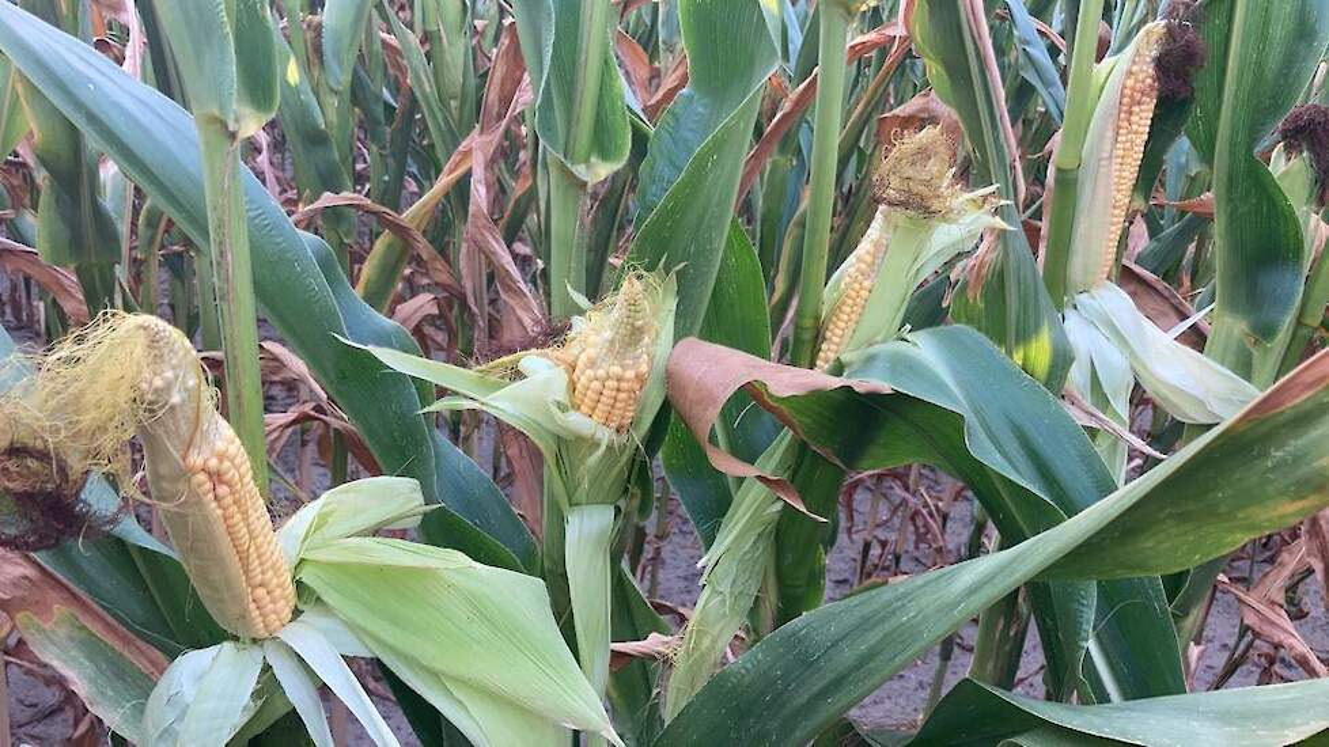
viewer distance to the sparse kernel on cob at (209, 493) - 30.3 in
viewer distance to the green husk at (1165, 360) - 46.1 in
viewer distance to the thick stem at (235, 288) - 32.4 in
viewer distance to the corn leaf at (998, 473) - 34.9 in
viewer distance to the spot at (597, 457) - 34.9 in
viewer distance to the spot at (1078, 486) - 36.5 in
